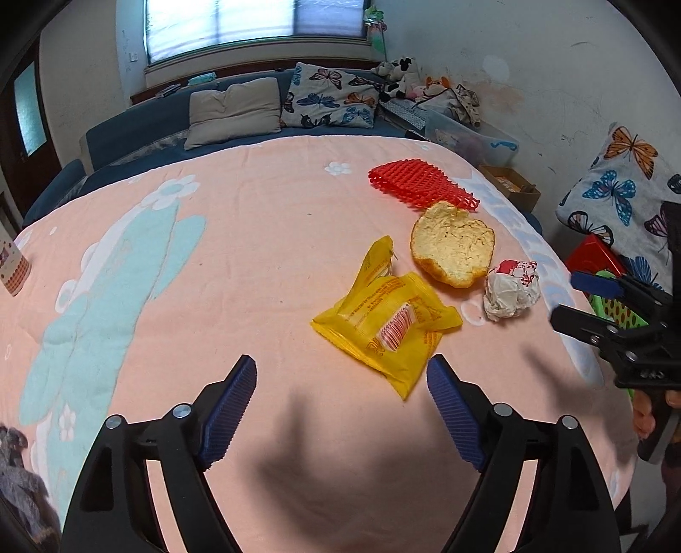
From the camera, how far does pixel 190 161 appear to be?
0.38m

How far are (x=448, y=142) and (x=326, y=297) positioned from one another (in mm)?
1153

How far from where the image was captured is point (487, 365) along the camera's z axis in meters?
0.18

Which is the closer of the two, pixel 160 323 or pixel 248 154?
pixel 160 323

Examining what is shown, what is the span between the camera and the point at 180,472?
4.5cm

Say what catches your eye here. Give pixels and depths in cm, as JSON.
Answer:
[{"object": "yellow wrapper", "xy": [390, 326], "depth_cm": 16.8}, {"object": "pink blanket", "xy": [179, 298], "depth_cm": 20.6}]

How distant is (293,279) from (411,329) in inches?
4.23

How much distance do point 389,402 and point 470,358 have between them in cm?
7.7

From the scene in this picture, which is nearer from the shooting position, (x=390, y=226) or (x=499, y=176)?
(x=390, y=226)

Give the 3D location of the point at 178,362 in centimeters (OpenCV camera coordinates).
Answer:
(-12.5, 5.7, 17.0)

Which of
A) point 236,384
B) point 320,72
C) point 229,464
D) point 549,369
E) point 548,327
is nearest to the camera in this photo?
point 236,384

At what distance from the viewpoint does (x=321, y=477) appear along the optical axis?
13.1 cm

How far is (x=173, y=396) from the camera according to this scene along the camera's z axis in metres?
0.15

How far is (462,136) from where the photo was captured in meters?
0.90

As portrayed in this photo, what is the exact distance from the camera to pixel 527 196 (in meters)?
0.84

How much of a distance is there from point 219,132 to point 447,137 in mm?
1224

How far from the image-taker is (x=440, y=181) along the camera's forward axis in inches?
12.66

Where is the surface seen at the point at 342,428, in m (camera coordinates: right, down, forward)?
(0.002, 0.089, 0.152)
